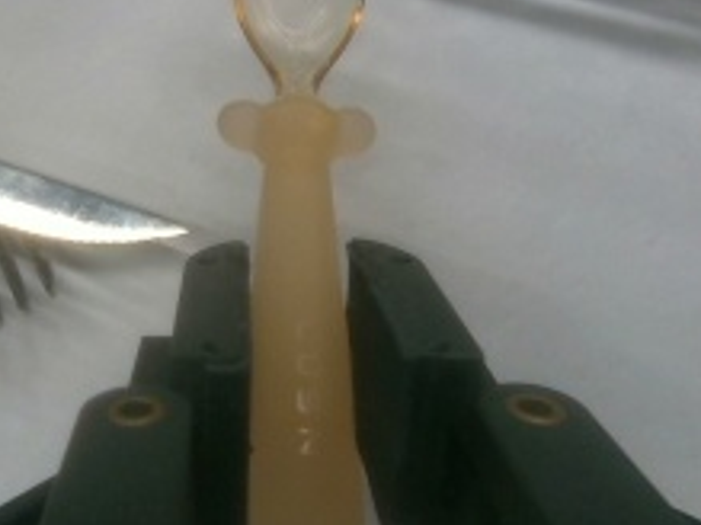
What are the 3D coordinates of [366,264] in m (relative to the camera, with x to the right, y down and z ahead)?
(0.002, 0.000, 0.093)

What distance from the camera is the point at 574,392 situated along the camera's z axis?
5.28 inches

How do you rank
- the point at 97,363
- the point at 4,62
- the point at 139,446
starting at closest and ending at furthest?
1. the point at 139,446
2. the point at 97,363
3. the point at 4,62

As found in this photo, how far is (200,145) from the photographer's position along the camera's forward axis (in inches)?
6.06

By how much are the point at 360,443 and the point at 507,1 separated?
12.9 centimetres

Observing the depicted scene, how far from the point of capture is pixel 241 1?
0.422 ft

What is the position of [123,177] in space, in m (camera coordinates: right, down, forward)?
(-0.051, -0.019, 0.150)

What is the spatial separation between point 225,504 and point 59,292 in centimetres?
8.1

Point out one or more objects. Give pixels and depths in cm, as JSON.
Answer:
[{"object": "translucent amber plastic spoon", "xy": [296, 187], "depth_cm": 9.3}]

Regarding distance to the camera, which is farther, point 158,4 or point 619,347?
point 158,4

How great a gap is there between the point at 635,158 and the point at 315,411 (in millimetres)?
104

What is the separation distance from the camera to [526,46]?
0.17 metres

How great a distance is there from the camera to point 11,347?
0.13 meters

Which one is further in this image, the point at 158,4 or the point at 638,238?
the point at 158,4

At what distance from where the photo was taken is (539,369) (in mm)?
136

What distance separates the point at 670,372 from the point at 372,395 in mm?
78

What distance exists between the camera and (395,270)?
0.09 m

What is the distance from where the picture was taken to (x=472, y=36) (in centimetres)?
17.0
